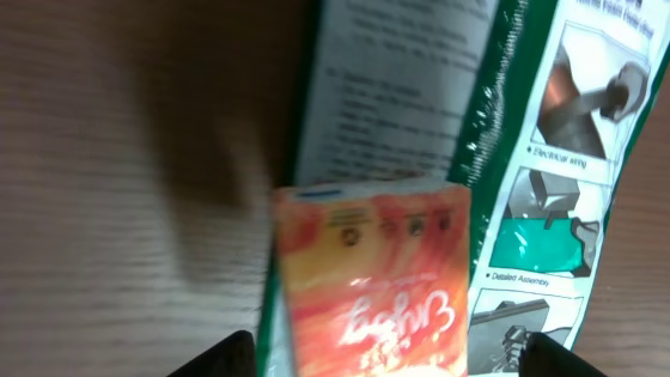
Query: To drop the package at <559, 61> out of the shot soonest, which way should the camera pan, left or right?
Result: Left.
Query: In a 180-degree rotated copy of this photo, is the gripper to the left of the package?
Result: No.
Query: Which is nearer to bumping into the bottom border of the picture: the package or the orange packet at <373, 235>?
Result: The orange packet.
